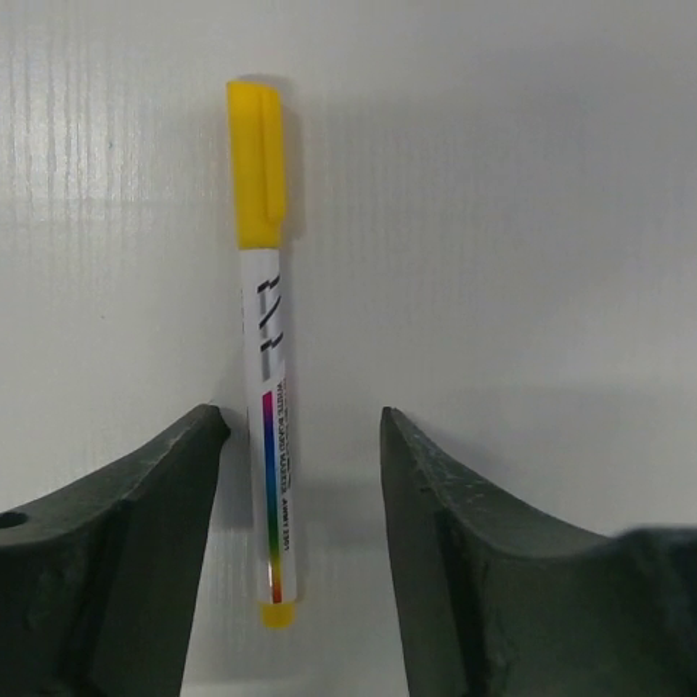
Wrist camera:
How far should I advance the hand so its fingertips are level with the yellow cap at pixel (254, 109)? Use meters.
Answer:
0.054 meters
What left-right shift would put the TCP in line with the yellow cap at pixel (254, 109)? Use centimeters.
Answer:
Left 1.9 centimeters
